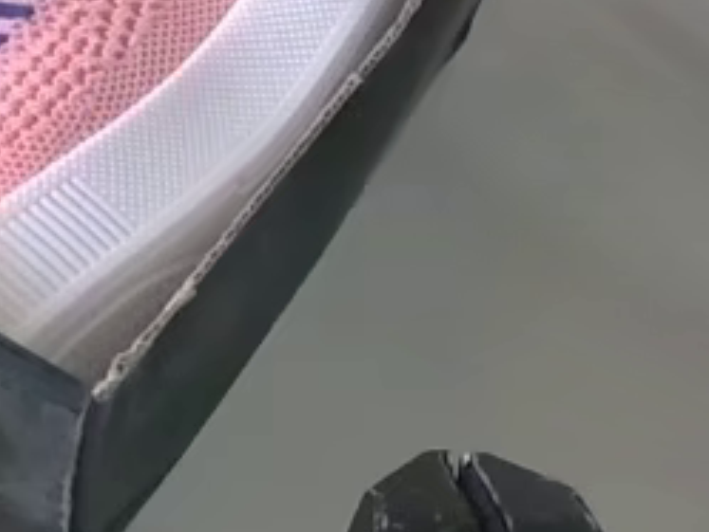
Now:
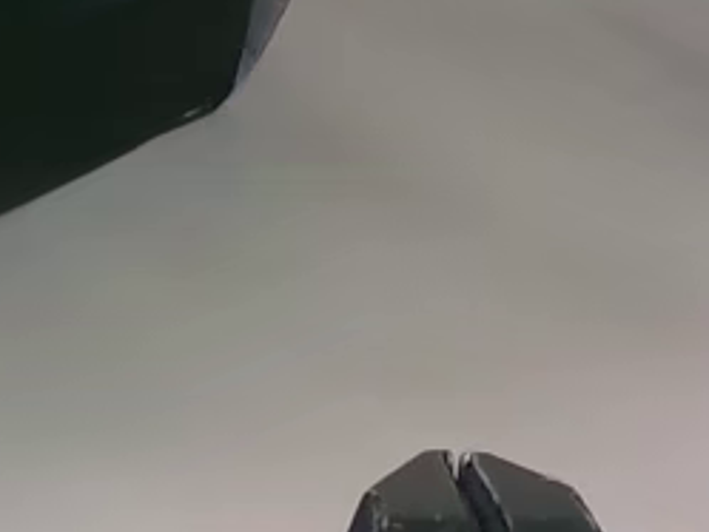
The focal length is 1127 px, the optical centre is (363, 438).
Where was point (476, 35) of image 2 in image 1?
[511, 39]
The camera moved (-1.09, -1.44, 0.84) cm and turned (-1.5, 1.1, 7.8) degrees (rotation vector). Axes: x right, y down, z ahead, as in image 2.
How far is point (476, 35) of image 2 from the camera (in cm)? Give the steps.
In image 1: (511, 39)
Lens distortion: small
With the camera's turn undone = (511, 39) rotated by (1.5, -1.1, -7.8) degrees = (433, -9)
Shift in y = -9 - 35 = -44 px
Pixels from centre = -9 - 438 = -447 px
Depth = (focal length × move down - pixels from centre × move ahead) / shift = (1127 × (-1.44) - (-447) × 0.84) / (-44) = (-1622.88 - (-375.48)) / (-44) = -1247.4 / (-44) = 28.4 cm
